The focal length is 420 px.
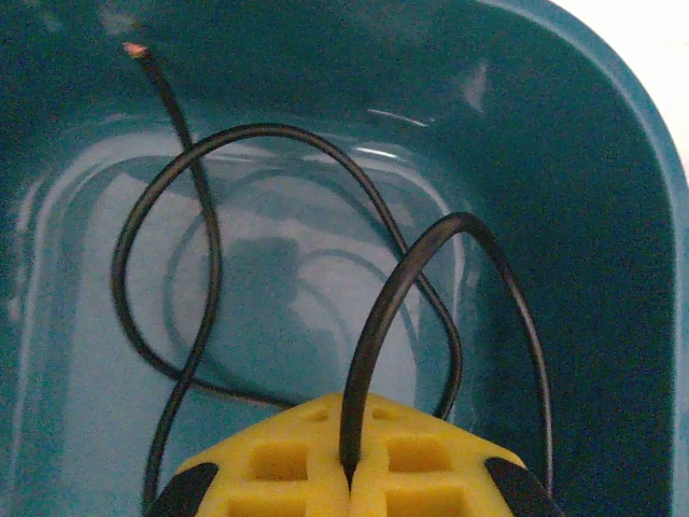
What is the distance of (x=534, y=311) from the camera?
0.386 feet

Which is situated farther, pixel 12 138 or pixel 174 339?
pixel 174 339

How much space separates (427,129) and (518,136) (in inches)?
0.99

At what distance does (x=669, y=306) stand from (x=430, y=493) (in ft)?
0.205

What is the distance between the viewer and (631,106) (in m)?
0.081

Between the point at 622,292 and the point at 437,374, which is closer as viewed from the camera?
the point at 622,292

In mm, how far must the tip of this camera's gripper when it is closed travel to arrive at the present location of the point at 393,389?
42

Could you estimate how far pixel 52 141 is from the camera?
0.105 meters

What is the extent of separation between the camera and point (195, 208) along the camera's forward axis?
0.122 m

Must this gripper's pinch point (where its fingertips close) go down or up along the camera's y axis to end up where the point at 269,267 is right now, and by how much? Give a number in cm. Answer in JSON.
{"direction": "up", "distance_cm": 3.2}

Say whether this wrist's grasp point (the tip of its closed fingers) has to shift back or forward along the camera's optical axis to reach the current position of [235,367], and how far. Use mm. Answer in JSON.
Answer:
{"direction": "forward", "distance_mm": 30}

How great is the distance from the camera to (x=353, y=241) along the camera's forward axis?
0.131 metres

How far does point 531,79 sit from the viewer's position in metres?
0.089

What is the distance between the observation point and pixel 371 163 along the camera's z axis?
0.130m

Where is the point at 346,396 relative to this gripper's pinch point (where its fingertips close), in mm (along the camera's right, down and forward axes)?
(-1, -15, -32)

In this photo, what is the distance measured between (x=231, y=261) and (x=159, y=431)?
0.051 meters

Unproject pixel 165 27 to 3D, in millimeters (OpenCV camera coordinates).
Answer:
(-37, -47, 85)

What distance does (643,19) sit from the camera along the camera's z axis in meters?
0.161

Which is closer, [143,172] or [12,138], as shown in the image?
[12,138]

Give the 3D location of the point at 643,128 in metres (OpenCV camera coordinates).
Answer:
(0.058, -0.025, 0.081)

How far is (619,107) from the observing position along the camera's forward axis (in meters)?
0.082

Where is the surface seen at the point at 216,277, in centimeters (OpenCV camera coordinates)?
(-3.7, 0.6, 12.1)

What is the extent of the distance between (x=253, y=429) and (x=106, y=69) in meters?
0.084

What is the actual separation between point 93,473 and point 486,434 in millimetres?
114
